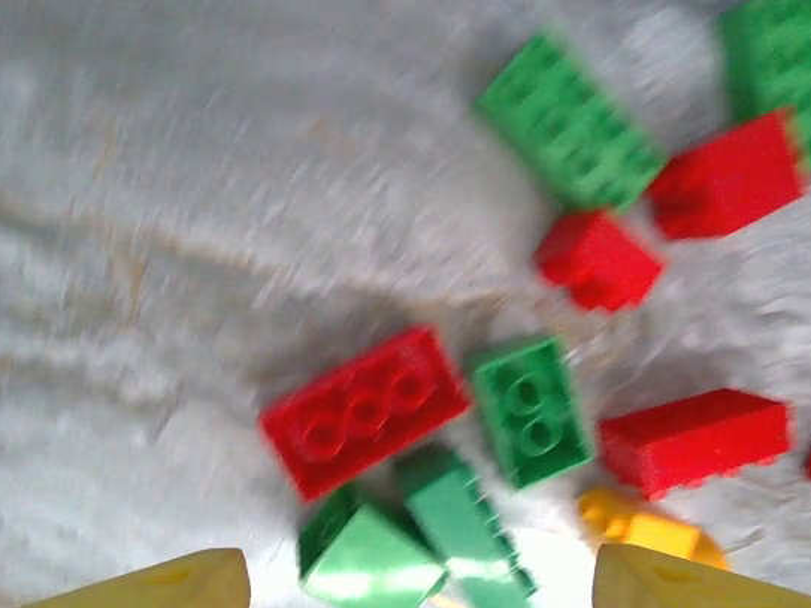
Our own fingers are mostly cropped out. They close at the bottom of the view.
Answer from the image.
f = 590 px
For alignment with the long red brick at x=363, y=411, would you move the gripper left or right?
Compared with the jaws, the long red brick at x=363, y=411 is off to the left.
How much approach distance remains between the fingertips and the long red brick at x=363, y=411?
The fingertips would come level with the long red brick at x=363, y=411 after a forward move of 99 millimeters.
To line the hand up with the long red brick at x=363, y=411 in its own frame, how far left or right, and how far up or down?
The in-plane displacement from the gripper axis to the long red brick at x=363, y=411 amounts to 18 millimeters left and 28 millimeters down.
